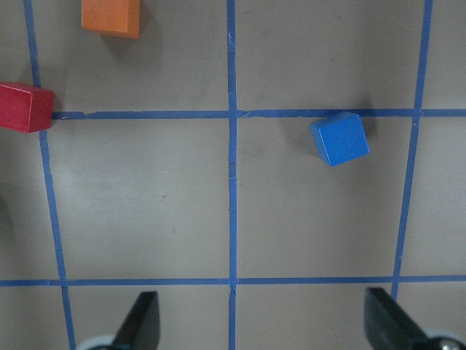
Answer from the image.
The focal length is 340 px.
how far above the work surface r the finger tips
Approximately 11.7 inches.
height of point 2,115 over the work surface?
Approximately 1.9 inches.
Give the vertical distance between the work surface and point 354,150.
Approximately 2.0 inches.
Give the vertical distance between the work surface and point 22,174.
Approximately 0.0 inches.
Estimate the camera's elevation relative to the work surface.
Approximately 17.3 inches.
